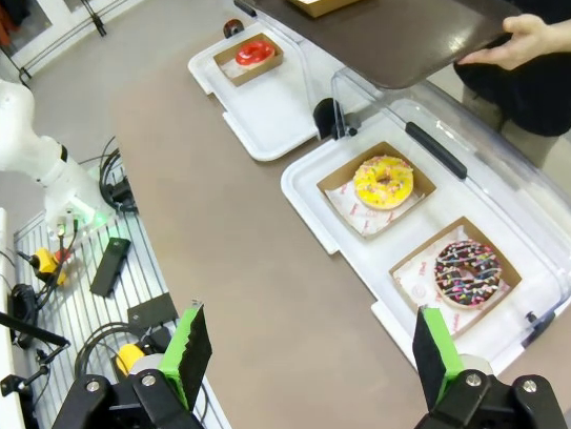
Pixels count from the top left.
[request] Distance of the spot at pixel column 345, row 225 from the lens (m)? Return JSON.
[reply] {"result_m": 0.580}
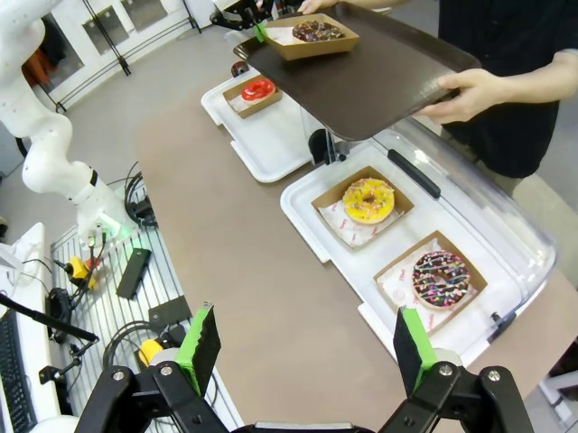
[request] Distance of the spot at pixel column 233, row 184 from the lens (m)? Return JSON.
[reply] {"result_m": 0.725}
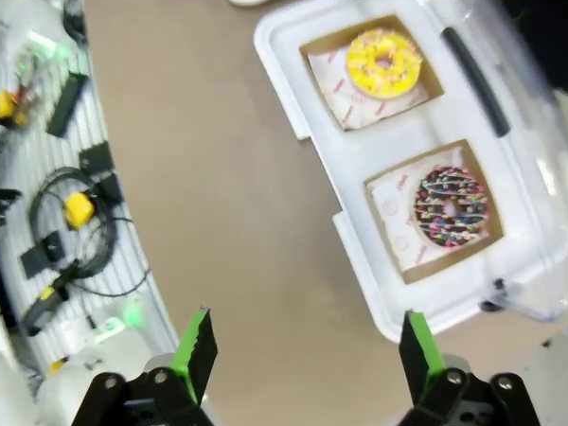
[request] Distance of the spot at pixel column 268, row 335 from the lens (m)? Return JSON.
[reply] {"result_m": 0.421}
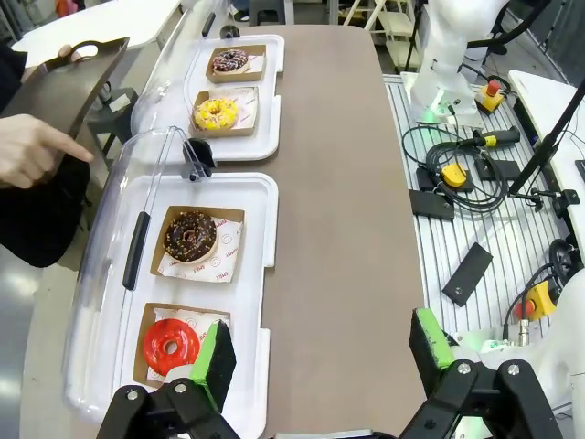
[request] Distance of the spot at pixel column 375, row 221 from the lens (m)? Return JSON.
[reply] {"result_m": 0.571}
